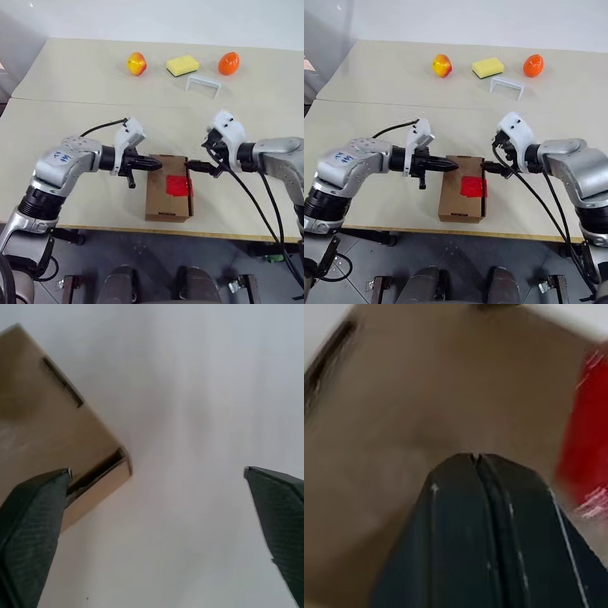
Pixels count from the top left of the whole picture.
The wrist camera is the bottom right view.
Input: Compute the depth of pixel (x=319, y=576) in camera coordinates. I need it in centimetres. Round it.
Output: About 9 centimetres from the camera.
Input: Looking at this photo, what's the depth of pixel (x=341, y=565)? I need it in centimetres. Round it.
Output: 9 centimetres, roughly.
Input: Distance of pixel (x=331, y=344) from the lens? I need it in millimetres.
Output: I'd say 119 millimetres.
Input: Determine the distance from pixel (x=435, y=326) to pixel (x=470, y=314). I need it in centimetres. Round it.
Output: 1 centimetre
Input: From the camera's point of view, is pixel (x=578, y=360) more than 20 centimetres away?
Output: No.
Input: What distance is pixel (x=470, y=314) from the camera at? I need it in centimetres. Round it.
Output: Depth: 13 centimetres.
